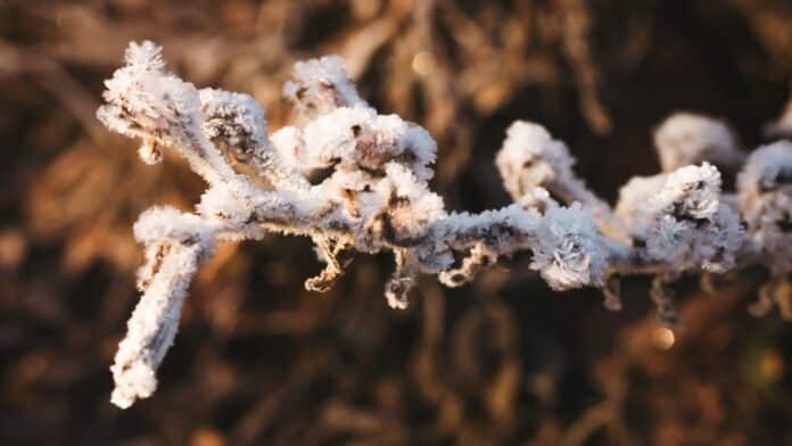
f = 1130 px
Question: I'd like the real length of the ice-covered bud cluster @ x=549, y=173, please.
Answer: around 2.8 centimeters

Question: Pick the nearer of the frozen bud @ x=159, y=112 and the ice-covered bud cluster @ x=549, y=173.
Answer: The frozen bud is nearer.

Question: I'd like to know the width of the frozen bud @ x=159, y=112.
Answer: I'd put it at 1.1 centimeters.

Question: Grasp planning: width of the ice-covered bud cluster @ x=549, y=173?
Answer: Somewhere near 1.3 centimeters.

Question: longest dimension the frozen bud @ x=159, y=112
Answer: It measures roughly 2.2 centimeters.

